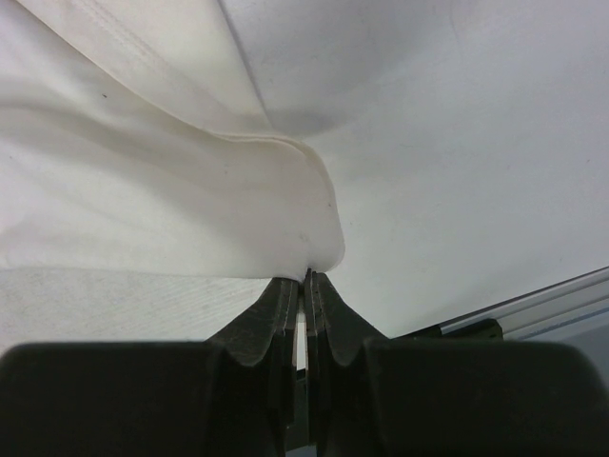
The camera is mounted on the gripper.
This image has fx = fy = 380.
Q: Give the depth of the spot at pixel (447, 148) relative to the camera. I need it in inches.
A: 9.1 in
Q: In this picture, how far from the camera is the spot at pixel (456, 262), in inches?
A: 11.5 in
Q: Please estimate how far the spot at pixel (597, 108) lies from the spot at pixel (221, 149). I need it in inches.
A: 9.1 in
